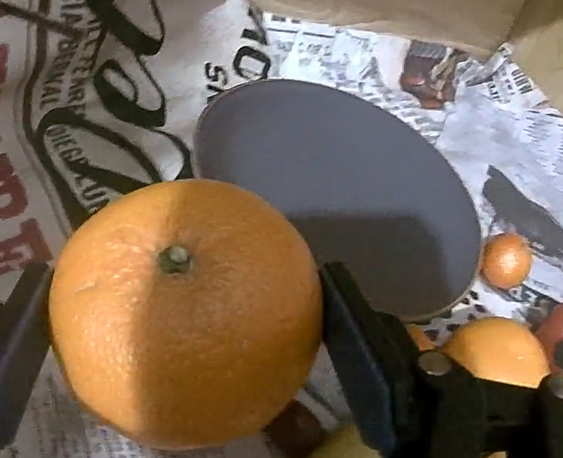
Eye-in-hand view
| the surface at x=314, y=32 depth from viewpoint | 0.40 meters |
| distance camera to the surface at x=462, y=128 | 0.44 meters |
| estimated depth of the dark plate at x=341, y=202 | 0.29 meters |
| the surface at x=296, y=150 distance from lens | 0.30 meters |
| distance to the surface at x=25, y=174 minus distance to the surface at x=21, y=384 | 0.14 meters |
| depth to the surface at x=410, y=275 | 0.27 meters |
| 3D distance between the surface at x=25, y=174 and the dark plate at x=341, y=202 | 0.19 meters |
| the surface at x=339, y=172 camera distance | 0.31 meters |
